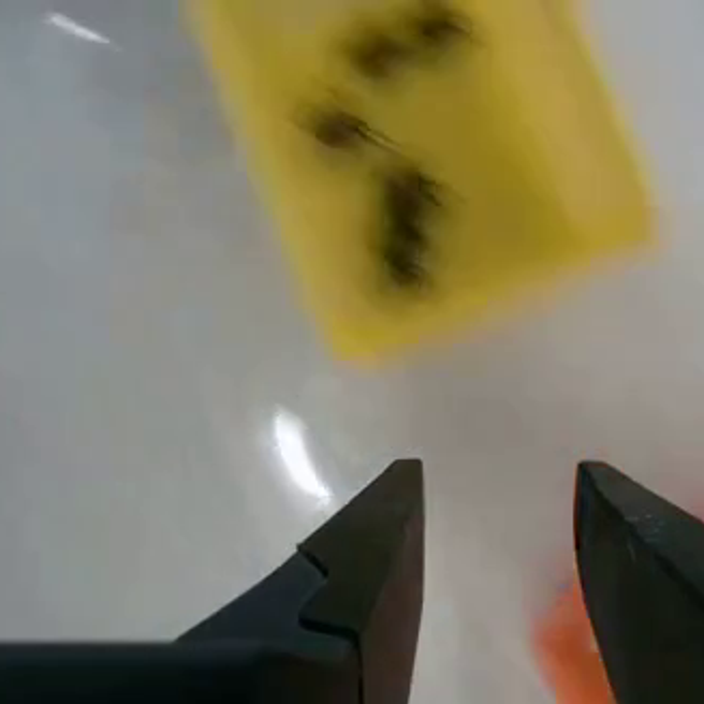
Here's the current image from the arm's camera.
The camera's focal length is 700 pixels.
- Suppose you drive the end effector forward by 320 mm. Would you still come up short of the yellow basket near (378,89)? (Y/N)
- N
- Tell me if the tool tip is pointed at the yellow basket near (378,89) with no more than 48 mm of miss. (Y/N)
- N
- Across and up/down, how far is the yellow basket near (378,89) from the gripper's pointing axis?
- left: 37 mm, up: 68 mm
